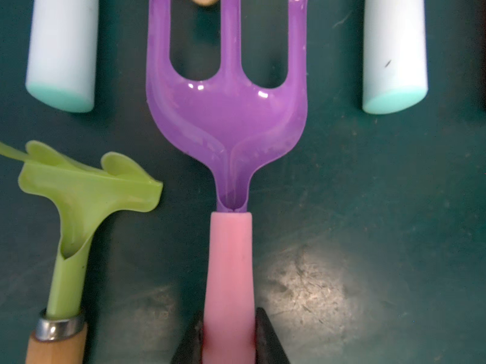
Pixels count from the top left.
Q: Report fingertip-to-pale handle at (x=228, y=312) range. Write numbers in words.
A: Two centimetres
